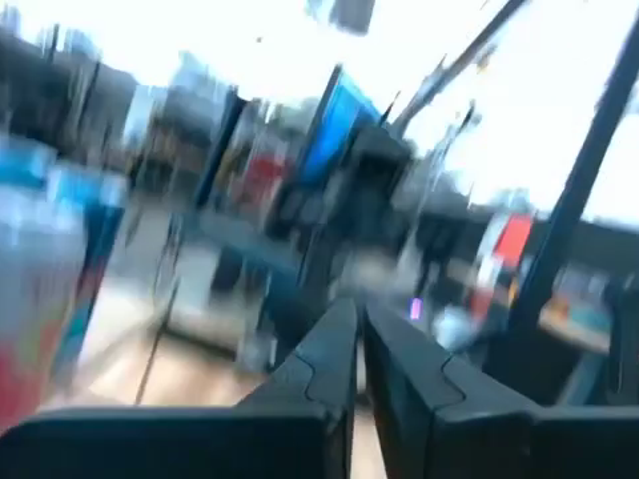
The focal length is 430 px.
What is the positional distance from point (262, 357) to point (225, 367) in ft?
0.240

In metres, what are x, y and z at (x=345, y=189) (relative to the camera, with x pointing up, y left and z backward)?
(0.048, -0.025, -0.414)

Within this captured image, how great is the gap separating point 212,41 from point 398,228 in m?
3.869

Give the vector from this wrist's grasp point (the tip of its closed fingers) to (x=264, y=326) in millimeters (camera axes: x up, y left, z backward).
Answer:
(-162, 126, -793)

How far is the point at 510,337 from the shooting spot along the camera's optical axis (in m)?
0.739

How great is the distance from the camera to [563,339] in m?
2.505

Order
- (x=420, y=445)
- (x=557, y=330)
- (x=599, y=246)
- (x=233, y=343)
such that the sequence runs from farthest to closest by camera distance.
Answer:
(x=599, y=246), (x=557, y=330), (x=233, y=343), (x=420, y=445)

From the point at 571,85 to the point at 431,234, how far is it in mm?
3939

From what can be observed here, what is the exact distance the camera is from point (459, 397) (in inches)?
2.36

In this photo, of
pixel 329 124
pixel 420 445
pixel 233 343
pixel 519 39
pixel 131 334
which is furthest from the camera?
pixel 519 39

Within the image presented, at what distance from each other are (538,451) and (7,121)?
13.948 ft

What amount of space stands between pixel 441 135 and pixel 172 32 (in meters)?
2.489

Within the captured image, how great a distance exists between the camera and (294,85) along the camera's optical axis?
149.47 inches

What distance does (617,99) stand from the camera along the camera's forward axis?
717 mm

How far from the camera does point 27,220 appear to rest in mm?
209

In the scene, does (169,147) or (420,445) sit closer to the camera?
(420,445)

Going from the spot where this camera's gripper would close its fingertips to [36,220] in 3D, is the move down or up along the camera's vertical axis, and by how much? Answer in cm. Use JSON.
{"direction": "up", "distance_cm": 3.0}

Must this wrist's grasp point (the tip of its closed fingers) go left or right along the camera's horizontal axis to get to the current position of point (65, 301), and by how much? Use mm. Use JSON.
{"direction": "left", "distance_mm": 149}

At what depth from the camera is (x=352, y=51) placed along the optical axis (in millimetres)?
3714

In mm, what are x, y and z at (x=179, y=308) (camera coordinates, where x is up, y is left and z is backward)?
(-138, 283, -867)

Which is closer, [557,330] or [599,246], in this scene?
[557,330]

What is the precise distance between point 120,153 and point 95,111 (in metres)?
0.407

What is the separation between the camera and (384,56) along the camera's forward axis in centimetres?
372.0

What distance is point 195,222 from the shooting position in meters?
1.202

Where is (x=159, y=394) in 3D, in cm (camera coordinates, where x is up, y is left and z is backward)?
(-21.0, 21.7, -58.0)

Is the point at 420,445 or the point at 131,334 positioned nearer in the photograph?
the point at 420,445

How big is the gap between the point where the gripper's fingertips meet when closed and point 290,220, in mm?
312
